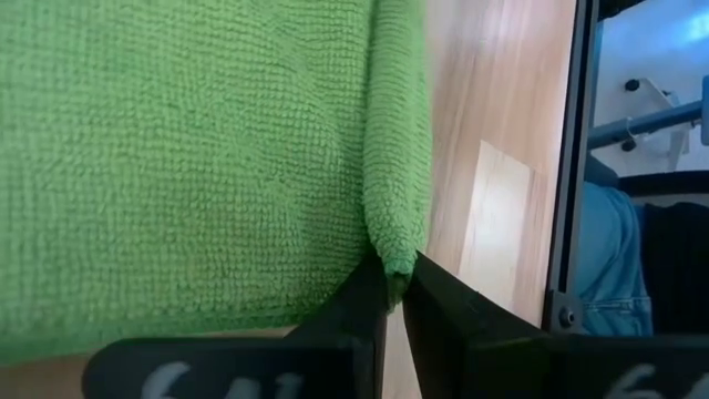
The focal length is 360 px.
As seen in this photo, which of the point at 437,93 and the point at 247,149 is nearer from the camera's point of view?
the point at 247,149

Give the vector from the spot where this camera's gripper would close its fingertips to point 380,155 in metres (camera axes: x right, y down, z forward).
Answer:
(-0.003, -0.034, 0.005)

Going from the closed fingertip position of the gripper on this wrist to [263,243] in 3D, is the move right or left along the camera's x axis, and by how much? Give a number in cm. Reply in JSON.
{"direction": "left", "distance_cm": 3.6}

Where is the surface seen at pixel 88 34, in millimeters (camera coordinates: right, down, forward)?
(-63, -39, 83)

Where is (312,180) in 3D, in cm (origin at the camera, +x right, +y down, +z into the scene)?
(-1.4, -0.7, 11.0)

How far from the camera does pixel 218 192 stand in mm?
95

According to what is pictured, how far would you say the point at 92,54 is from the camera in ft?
0.27

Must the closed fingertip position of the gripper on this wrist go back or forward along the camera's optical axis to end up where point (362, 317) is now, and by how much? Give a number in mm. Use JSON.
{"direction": "back", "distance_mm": 45}

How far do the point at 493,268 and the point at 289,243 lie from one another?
8.7 centimetres

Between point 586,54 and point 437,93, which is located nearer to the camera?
point 437,93

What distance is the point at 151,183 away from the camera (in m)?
0.09

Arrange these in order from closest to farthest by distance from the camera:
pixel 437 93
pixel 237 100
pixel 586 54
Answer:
pixel 237 100, pixel 437 93, pixel 586 54

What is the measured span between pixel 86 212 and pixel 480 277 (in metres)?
0.13

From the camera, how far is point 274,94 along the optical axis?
0.10 meters

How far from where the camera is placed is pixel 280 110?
105mm

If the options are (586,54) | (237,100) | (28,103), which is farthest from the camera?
(586,54)

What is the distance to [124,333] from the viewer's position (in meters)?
0.08

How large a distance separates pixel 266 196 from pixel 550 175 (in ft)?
0.46

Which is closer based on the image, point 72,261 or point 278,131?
point 72,261

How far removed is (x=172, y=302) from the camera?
0.09 meters

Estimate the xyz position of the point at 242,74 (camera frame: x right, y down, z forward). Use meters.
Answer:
(-0.033, -0.036, 0.101)

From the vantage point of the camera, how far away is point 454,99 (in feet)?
0.47

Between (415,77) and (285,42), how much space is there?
0.153 ft

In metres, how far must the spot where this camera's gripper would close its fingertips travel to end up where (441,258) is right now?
0.03

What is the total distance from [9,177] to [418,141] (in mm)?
107

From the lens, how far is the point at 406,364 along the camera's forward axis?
0.389ft

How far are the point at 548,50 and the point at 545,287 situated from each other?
11.9 centimetres
